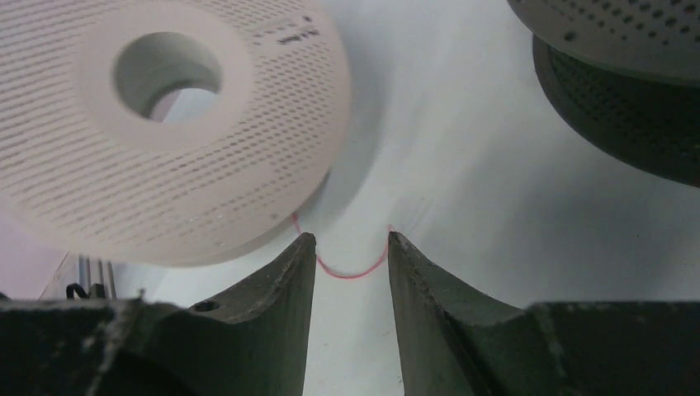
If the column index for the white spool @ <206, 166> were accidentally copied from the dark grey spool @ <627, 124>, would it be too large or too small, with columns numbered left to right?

Too large

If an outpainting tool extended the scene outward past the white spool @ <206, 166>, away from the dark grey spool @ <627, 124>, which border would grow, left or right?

Left

